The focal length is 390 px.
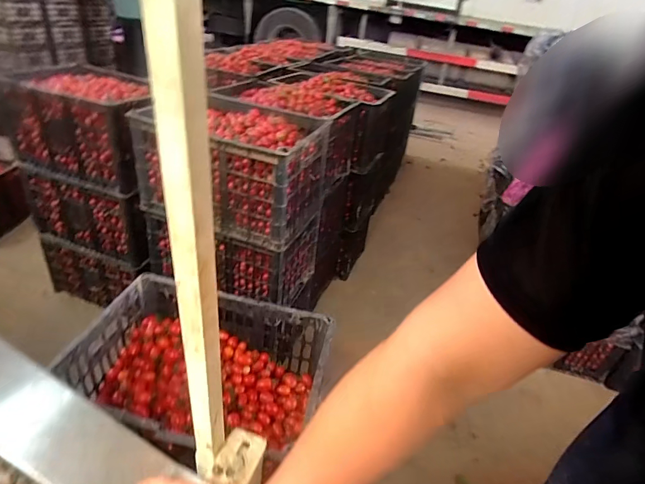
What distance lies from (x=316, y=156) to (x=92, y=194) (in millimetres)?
707

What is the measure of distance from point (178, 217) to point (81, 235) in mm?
1265

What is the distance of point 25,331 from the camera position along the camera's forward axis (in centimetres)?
139.3

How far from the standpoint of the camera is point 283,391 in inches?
36.08

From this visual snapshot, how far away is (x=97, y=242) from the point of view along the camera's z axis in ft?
4.402

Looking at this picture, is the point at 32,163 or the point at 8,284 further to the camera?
the point at 8,284

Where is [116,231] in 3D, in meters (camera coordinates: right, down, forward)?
(-0.672, -0.034, 1.282)

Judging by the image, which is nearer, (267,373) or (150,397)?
(150,397)

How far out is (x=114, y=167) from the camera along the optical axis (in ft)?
3.808

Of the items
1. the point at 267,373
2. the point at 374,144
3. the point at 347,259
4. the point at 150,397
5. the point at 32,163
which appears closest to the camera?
the point at 150,397

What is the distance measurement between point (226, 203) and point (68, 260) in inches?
31.08

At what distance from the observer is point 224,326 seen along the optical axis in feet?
3.036

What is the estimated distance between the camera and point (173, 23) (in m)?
0.232

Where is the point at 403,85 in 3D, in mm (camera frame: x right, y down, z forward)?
(384, -748, 1873)

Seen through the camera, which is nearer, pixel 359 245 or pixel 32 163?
pixel 32 163

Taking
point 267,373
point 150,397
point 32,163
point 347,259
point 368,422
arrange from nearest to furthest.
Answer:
point 368,422, point 150,397, point 267,373, point 32,163, point 347,259

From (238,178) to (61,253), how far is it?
880 mm

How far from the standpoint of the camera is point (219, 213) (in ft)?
3.548

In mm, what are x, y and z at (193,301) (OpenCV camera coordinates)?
(-115, 53, 352)

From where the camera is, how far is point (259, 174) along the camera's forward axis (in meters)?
0.972

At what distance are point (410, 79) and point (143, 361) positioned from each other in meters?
1.728

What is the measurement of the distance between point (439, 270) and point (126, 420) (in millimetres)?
1439

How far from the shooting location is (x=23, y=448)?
42.3cm
